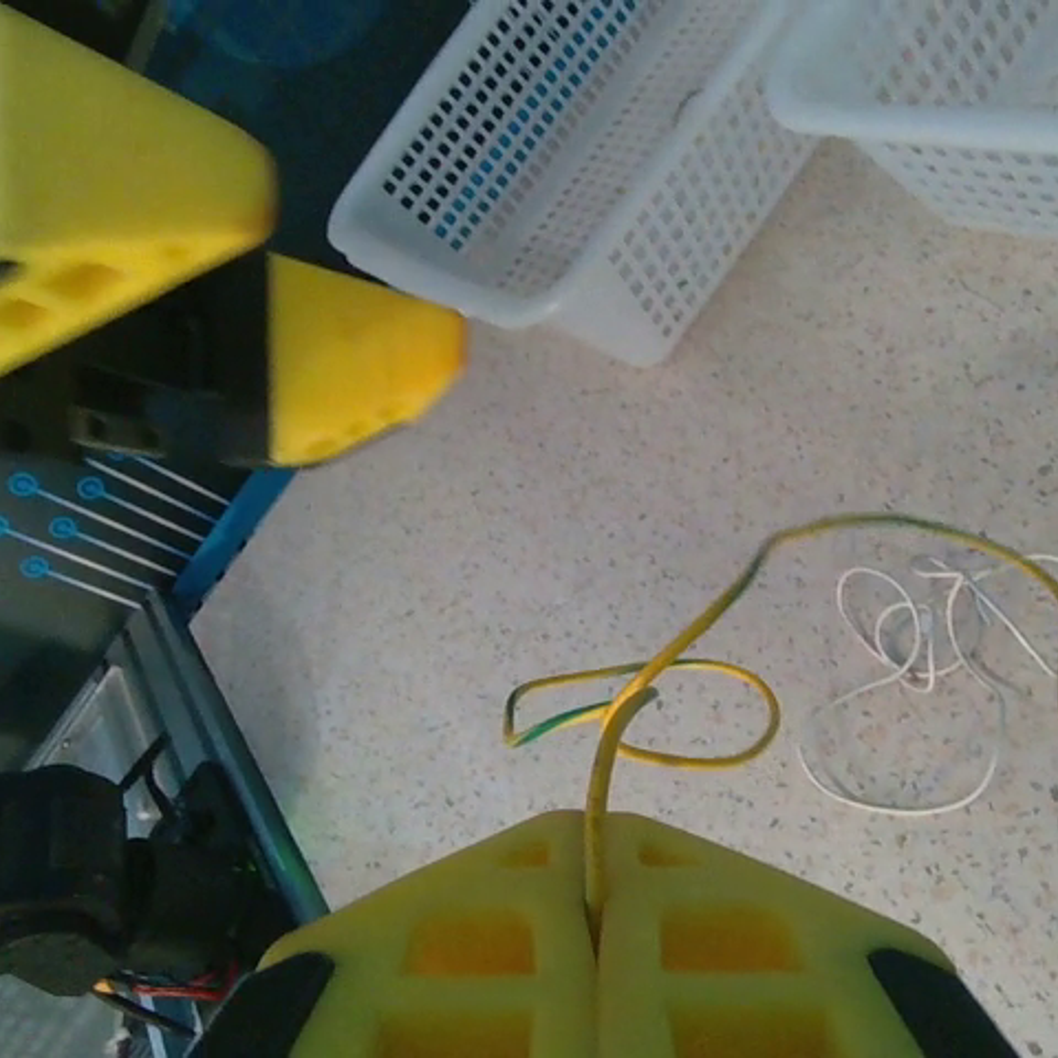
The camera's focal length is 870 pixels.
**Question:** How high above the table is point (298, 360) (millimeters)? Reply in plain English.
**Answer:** Its height is 212 mm.

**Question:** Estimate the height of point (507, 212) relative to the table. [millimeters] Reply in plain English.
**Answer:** Its height is 19 mm.

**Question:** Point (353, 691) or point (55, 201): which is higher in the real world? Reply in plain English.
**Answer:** It's point (55, 201).

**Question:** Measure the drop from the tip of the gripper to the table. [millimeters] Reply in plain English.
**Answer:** The tips are 233 mm up.

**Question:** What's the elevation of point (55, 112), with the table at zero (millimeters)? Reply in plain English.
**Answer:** It's 297 mm up.

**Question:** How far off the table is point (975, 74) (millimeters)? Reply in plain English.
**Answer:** Its height is 33 mm.

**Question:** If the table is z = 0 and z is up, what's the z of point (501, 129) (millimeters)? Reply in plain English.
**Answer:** Its height is 52 mm.

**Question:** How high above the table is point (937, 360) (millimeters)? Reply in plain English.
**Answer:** It's 0 mm up.

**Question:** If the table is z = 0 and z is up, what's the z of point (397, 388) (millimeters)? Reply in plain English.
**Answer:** Its height is 196 mm.

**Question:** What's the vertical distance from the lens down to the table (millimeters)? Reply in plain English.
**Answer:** It's 314 mm up.

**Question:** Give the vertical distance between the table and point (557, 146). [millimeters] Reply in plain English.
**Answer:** It's 17 mm up.

